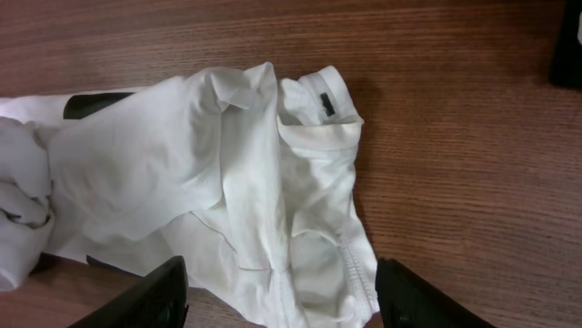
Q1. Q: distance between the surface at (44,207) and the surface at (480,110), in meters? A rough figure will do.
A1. roughly 0.31 meters

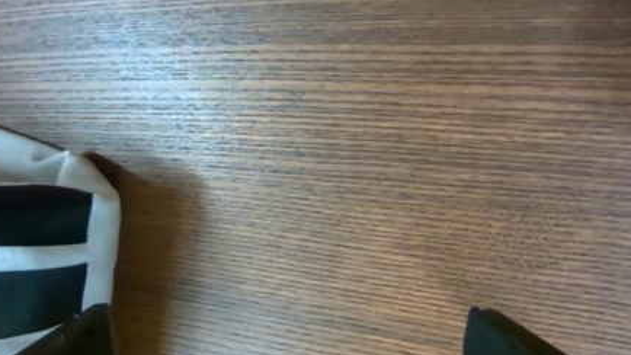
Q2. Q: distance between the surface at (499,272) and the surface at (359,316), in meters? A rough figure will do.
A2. roughly 0.05 meters

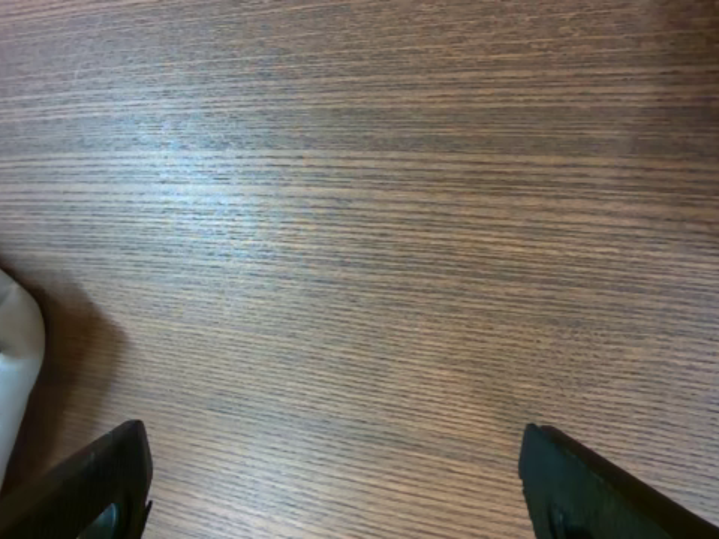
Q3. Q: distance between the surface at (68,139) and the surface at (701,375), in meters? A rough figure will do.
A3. roughly 0.24 meters

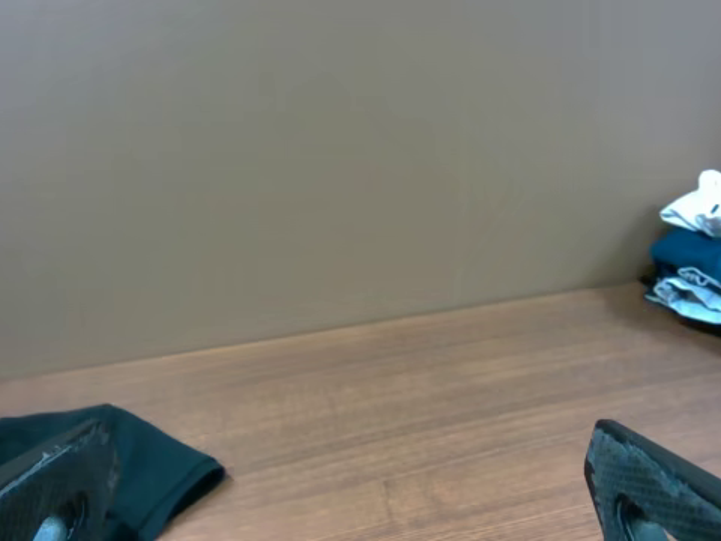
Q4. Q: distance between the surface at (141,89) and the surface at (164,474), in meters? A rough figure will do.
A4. roughly 0.37 meters

